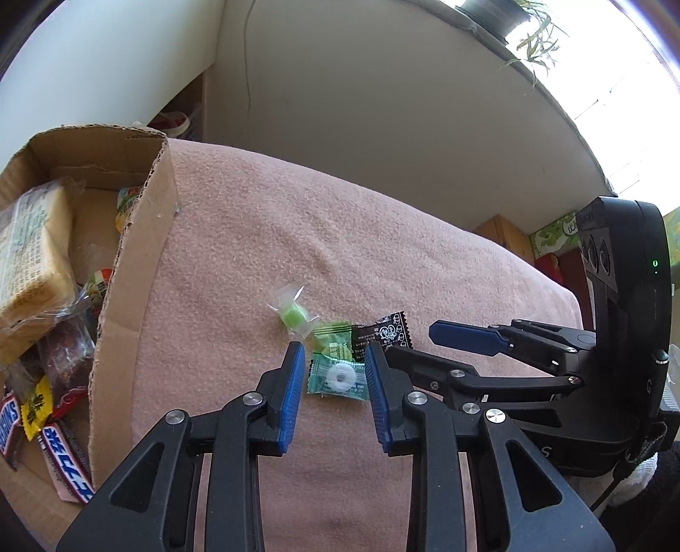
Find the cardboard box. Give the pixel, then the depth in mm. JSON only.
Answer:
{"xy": [140, 255], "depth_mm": 104}

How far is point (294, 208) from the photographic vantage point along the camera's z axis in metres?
0.183

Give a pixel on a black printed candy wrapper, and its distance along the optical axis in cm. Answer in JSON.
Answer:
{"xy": [383, 333], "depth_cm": 16.7}

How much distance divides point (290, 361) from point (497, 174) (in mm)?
775

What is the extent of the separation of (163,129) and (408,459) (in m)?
0.694

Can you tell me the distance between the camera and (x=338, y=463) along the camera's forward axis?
0.139 meters

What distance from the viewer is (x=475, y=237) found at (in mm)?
255

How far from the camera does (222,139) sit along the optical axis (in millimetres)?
615

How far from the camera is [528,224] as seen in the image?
0.755 m

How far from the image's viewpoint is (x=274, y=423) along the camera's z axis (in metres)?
0.069

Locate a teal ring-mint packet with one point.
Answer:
(339, 377)

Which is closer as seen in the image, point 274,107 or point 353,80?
point 353,80

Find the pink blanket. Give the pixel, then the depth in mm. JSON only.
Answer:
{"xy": [383, 255], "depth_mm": 198}

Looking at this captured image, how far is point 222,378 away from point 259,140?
26.14 inches

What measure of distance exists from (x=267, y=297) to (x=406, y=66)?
0.533 metres

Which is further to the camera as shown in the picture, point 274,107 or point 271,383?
point 274,107

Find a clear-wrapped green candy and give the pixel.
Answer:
(293,316)

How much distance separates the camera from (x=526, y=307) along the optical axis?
0.254m

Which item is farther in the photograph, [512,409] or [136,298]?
[136,298]

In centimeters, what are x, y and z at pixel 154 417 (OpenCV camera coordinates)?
(-10.2, 7.7, 11.1)

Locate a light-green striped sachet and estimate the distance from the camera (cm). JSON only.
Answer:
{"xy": [334, 336], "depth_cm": 16.0}

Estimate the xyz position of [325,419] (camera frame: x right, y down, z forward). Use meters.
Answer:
(-0.005, 0.084, 0.146)

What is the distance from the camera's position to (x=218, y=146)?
0.584ft
